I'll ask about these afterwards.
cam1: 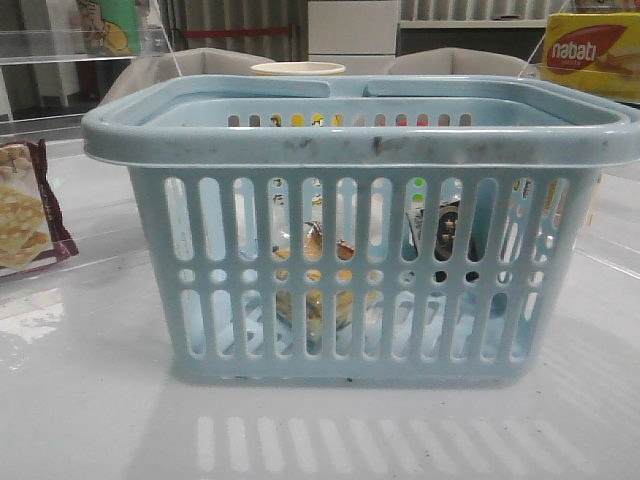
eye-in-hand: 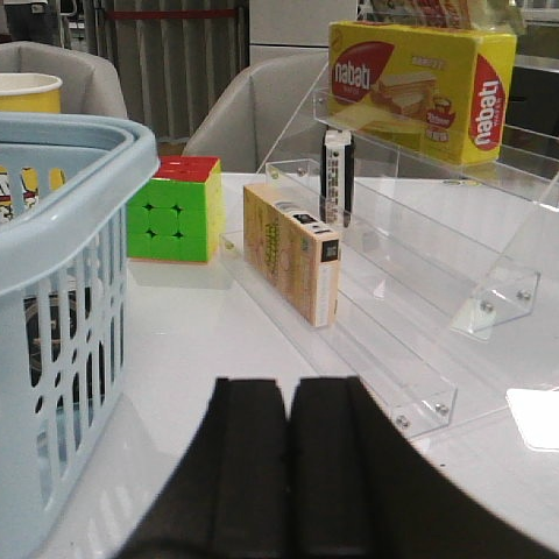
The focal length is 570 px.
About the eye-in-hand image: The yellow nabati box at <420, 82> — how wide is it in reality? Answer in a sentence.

My estimate is 93 millimeters.

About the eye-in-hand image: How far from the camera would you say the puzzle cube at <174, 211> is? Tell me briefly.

585 millimeters.

